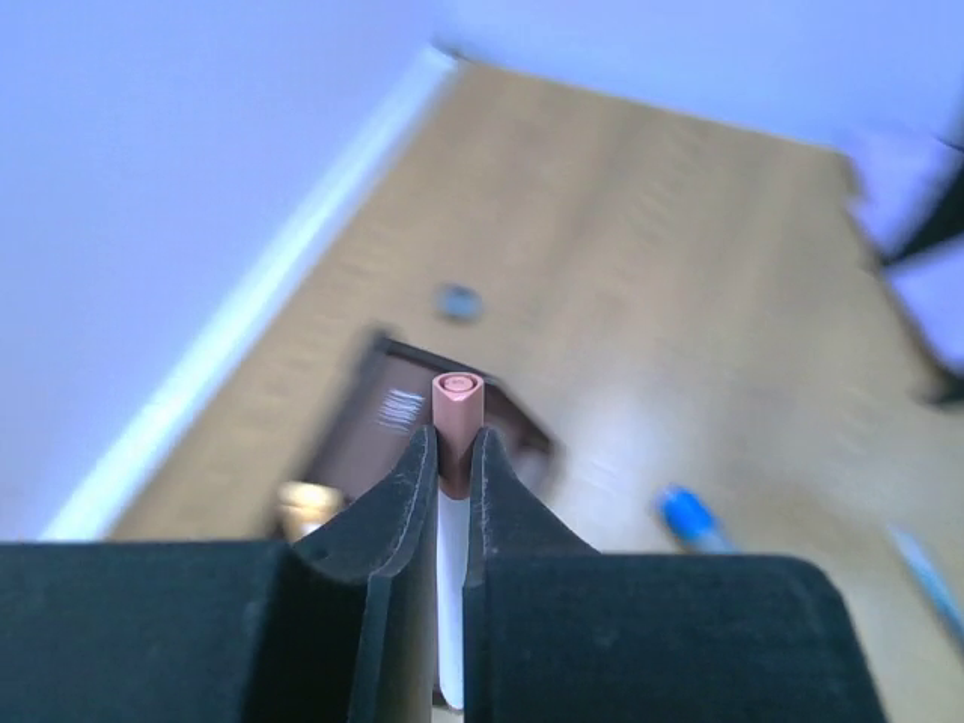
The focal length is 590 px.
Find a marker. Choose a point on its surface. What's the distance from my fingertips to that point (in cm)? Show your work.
Where the fingertips would meet: at (460, 443), depth ≈ 14.9 cm
Marker: at (684, 512), depth ≈ 42.0 cm
Forward = object depth - fingertip depth = 42.0 - 14.9 = 27.1 cm
Right of the fingertips ≈ 14.8 cm
Down from the fingertips ≈ 8.4 cm
Total distance = sqrt(forward^2 + right^2 + down^2) = sqrt(27.1^2 + 14.8^2 + 8.4^2) = 32.0 cm
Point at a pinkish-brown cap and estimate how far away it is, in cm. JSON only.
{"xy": [457, 390], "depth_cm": 13.8}
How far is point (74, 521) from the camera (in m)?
0.509
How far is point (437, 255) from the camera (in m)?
0.595
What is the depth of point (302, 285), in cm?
60.3
